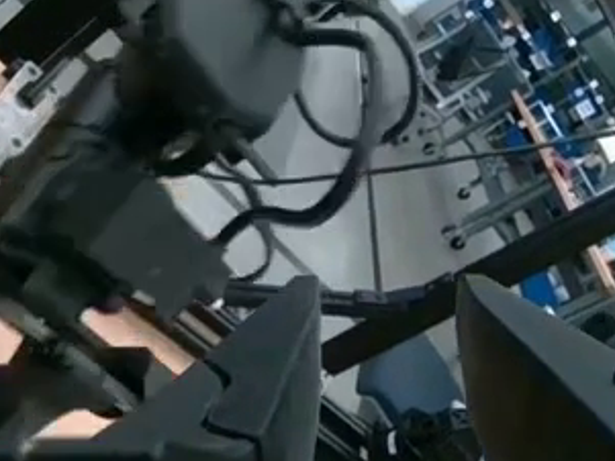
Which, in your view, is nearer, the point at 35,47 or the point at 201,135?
the point at 201,135

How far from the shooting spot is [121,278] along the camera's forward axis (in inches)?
9.65

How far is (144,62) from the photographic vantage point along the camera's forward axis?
0.849 feet

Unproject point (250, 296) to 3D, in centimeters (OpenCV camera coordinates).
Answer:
(-6.1, 7.0, 72.6)

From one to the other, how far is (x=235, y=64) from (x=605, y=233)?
51.7 centimetres

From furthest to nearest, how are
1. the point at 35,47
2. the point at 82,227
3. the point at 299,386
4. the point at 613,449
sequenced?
the point at 35,47
the point at 82,227
the point at 299,386
the point at 613,449

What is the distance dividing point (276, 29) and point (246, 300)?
0.48 metres

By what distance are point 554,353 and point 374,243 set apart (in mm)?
3805

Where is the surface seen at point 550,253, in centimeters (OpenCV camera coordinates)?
(24.8, 2.3, 67.2)

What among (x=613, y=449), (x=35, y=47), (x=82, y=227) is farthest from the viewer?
(x=35, y=47)

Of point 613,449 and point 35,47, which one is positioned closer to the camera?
point 613,449

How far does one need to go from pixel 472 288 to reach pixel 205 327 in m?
0.73

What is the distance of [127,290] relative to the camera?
249 millimetres

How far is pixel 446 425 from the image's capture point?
0.92m

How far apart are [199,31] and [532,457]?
0.669 ft

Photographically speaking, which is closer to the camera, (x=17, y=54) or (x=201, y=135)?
(x=201, y=135)

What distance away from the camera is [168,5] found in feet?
0.79

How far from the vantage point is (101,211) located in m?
0.24

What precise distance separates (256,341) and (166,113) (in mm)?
201

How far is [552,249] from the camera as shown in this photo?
669 millimetres

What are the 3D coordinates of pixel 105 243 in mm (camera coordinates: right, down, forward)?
(-72, 4, 239)

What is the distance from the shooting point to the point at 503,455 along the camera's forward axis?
0.09 m

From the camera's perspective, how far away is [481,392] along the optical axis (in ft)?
0.31
